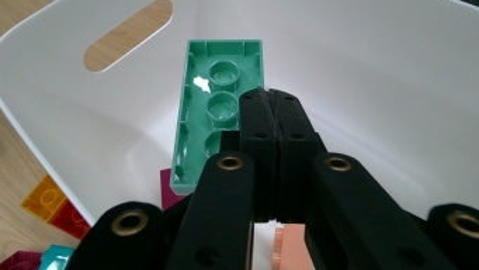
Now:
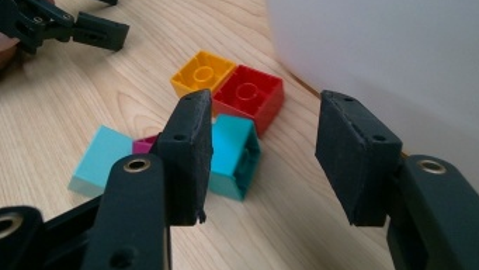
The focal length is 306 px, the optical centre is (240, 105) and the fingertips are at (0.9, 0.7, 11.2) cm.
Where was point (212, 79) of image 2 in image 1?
[55, 202]
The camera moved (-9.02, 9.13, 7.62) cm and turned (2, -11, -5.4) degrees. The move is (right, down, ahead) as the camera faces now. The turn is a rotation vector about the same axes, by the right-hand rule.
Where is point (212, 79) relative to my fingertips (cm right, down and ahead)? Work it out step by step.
Same point in image 1: (55, 202)
Lens distortion: small
With the camera's turn undone = (55, 202) rotated by (-2, 11, 5.4) degrees = (118, 191)
Parallax in y = 191 - 79 = 112 px
Pixels from centre = 191 - 105 = 86 px
Depth = (focal length · move down - pixels from centre · move ahead) / parallax = (306 · 9.13 - 86 · 7.62) / 112 = (2793.78 - 655.32) / 112 = 2138.46 / 112 = 19.1 cm
Right of the camera = (x - centre x) · depth / focal length = (212 - 240) · 19.1 / 306 = -1.7 cm
Down from the camera = (y - centre y) · depth / focal length = (79 - 105) · 19.1 / 306 = -1.6 cm
Offset = (right, down, depth) - fingertips = (-1.7, -1.6, 19.1) - (0.9, 0.7, 11.2) = (-2.6, -2.3, 7.9) cm
Would the fingertips close on that exact spot? no
